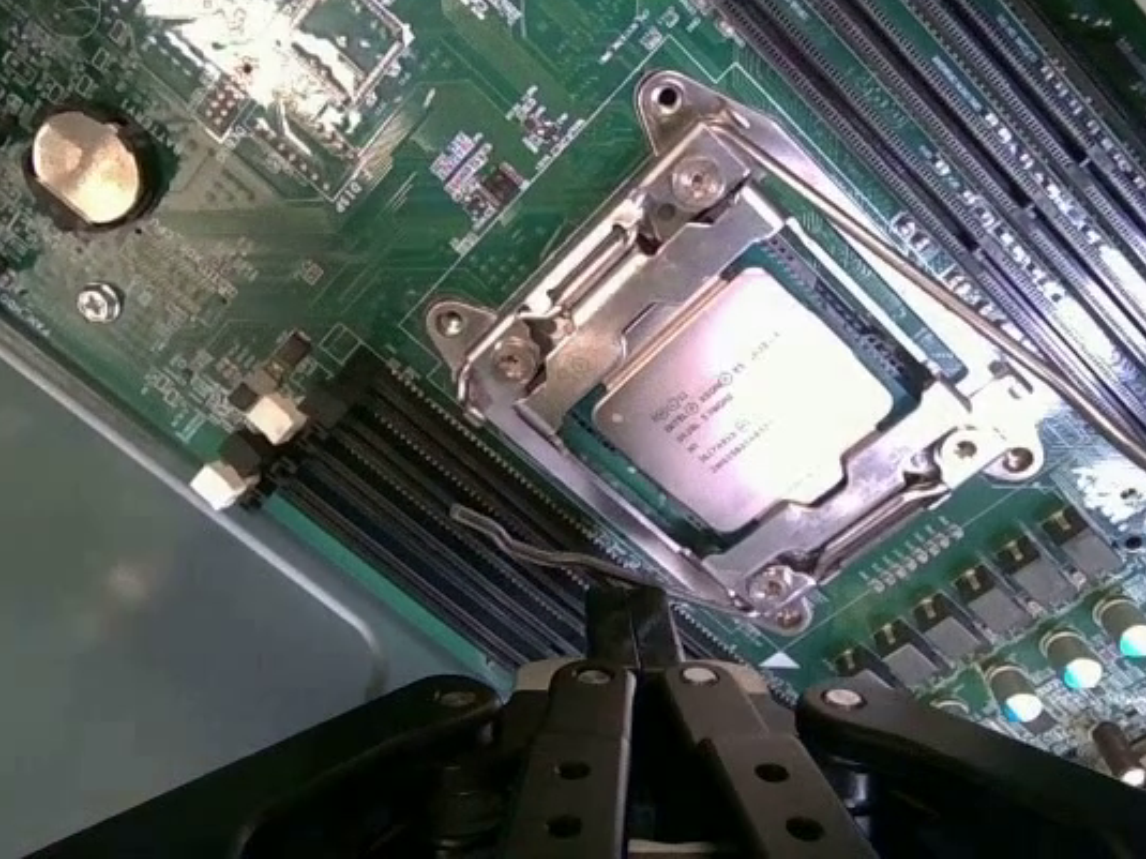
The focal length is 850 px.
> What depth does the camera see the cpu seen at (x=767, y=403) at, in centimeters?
15 centimeters
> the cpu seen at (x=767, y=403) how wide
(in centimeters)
4 centimeters
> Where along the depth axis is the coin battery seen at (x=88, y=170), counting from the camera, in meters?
0.15 meters
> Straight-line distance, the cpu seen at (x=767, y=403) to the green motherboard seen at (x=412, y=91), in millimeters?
83 millimeters
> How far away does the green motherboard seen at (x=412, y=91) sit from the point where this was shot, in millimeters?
144 millimeters
